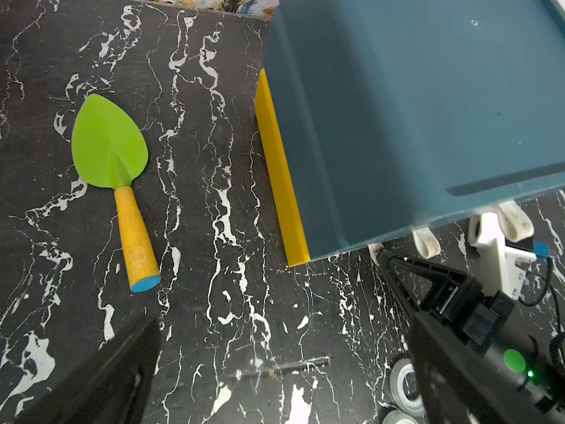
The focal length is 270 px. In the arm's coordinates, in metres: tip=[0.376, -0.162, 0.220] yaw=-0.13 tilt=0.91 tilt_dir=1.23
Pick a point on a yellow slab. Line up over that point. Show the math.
Yellow slab: pixel (295, 245)
Going straight down, the gripper lands at: (234, 312)
Error right in the picture ≈ 0.049 m
Error up in the picture ≈ 0.055 m
Picture right, in the arm's axes = (cos(yaw), sin(yaw)) = (cos(-0.13), sin(-0.13)) = (0.992, -0.130)
Picture up, in the arm's axes = (-sin(yaw), cos(yaw)) = (0.130, 0.992)
Move = error right × picture right + error up × picture up = 0.049 × (0.992, -0.130) + 0.055 × (0.130, 0.992) = (0.056, 0.048) m
New position = tip + move = (0.376, -0.162) + (0.056, 0.048) = (0.432, -0.114) m
Distance to move = √(0.056² + 0.048²) = 0.074 m
Lined up to begin with (within 0.02 m)? 0.074 ≥ 0.02, so no
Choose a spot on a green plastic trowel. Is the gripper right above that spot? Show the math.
Green plastic trowel: pixel (107, 141)
Going straight down, the gripper lands at: (234, 312)
Error right in the picture ≈ -0.149 m
Error up in the picture ≈ 0.162 m
Picture right, in the arm's axes = (cos(yaw), sin(yaw)) = (cos(-0.13), sin(-0.13)) = (0.992, -0.130)
Picture up, in the arm's axes = (-sin(yaw), cos(yaw)) = (0.130, 0.992)
Move = error right × picture right + error up × picture up = -0.149 × (0.992, -0.130) + 0.162 × (0.130, 0.992) = (-0.127, 0.180) m
New position = tip + move = (0.376, -0.162) + (-0.127, 0.180) = (0.249, 0.018) m
Distance to move = √((-0.127)² + 0.180²) = 0.220 m
Lined up (within 0.02 m)? 0.220 ≥ 0.02, so no
